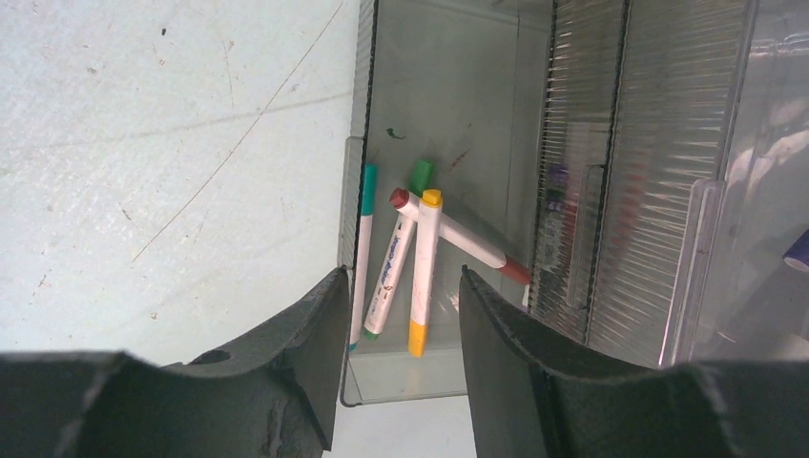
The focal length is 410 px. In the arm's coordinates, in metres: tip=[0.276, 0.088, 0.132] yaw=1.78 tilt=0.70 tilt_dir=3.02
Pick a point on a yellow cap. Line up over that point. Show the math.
Yellow cap: at (417, 343)
Spot straight below the gripper: (358, 217)
Gap right in the picture ≈ 0.038 m
Gap up in the picture ≈ -0.090 m
Picture right, in the arm's axes = (cos(yaw), sin(yaw)) = (cos(1.78), sin(1.78)) = (-0.208, 0.978)
Picture up, in the arm's axes = (-sin(yaw), cos(yaw)) = (-0.978, -0.208)
Move = gap right × picture right + gap up × picture up = 0.038 × (-0.208, 0.978) + (-0.090) × (-0.978, -0.208) = (0.080, 0.056) m
Goal = tip + move = (0.276, 0.088) + (0.080, 0.056) = (0.356, 0.144) m
Length of the move = √(0.080² + 0.056²) = 0.098 m
Lined up before moving (within 0.02 m)? 0.098 ≥ 0.02, so no
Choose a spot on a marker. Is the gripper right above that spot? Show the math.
Marker: at (430, 202)
Spot straight below the gripper: (358, 217)
Gap right in the picture ≈ 0.036 m
Gap up in the picture ≈ 0.012 m
Picture right, in the arm's axes = (cos(yaw), sin(yaw)) = (cos(1.78), sin(1.78)) = (-0.208, 0.978)
Picture up, in the arm's axes = (-sin(yaw), cos(yaw)) = (-0.978, -0.208)
Move = gap right × picture right + gap up × picture up = 0.036 × (-0.208, 0.978) + 0.012 × (-0.978, -0.208) = (-0.019, 0.033) m
Goal = tip + move = (0.276, 0.088) + (-0.019, 0.033) = (0.257, 0.121) m
Length of the move = √((-0.019)² + 0.033²) = 0.038 m
Lined up (within 0.02 m)? 0.038 ≥ 0.02, so no
